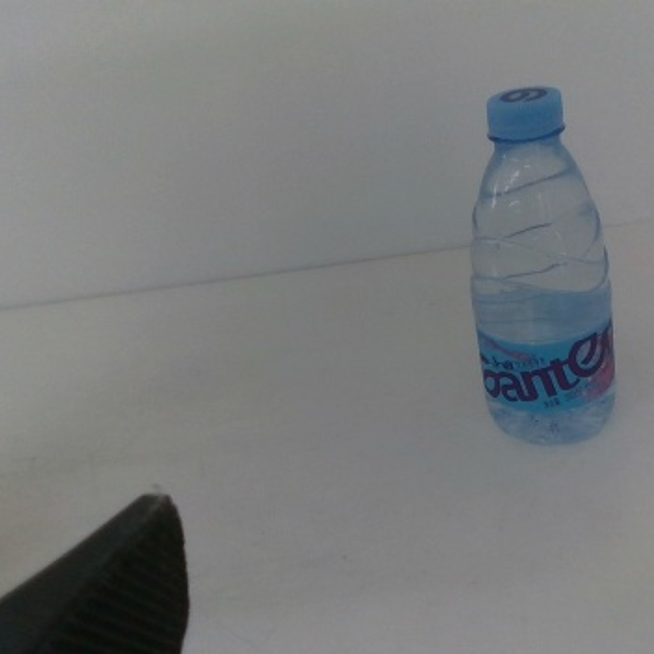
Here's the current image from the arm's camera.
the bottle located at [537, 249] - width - 63 millimeters
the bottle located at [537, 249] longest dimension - 165 millimeters
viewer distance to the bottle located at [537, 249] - 366 millimeters
